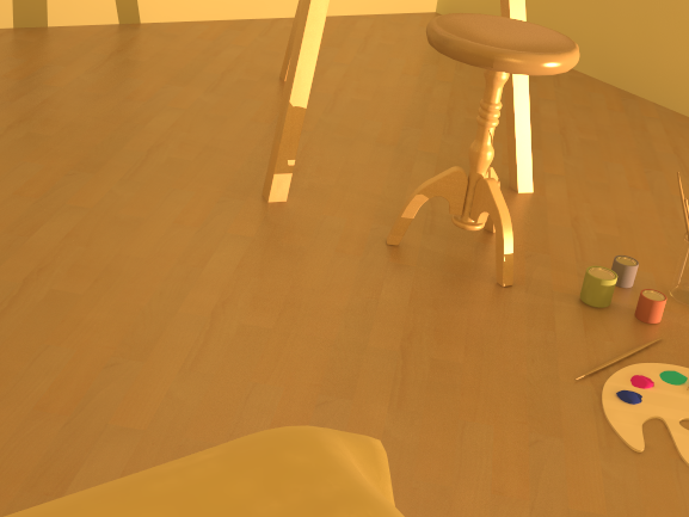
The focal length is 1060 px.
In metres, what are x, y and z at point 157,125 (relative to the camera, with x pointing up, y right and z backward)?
(0.38, -0.54, -3.09)

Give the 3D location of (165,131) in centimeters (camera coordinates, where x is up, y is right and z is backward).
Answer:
(36, -51, -306)

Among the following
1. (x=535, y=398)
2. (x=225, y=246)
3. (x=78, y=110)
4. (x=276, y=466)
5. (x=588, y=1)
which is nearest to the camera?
(x=276, y=466)

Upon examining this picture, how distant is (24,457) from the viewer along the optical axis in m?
1.70

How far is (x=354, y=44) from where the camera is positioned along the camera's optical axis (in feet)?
13.8

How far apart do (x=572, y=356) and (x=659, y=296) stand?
32 cm

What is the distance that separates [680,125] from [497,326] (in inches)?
74.2

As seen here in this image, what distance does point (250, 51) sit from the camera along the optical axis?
3.92 m

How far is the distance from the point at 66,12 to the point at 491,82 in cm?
206

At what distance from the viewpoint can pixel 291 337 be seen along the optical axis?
2125 mm

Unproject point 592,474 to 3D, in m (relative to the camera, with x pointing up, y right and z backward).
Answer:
(-0.38, 0.43, -1.83)

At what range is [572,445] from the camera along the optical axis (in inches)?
74.9

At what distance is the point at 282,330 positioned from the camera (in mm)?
2144

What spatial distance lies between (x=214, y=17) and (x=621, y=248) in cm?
217

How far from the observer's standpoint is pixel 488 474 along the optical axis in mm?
1798

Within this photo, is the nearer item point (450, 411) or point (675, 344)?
point (450, 411)

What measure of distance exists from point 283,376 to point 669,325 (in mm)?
935

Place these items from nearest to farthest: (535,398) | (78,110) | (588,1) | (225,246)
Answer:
(535,398) → (225,246) → (78,110) → (588,1)

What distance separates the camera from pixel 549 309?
2.37 meters

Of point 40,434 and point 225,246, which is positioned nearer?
point 40,434

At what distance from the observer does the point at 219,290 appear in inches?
88.9

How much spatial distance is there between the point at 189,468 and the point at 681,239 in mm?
2099

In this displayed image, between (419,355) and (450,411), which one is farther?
(419,355)
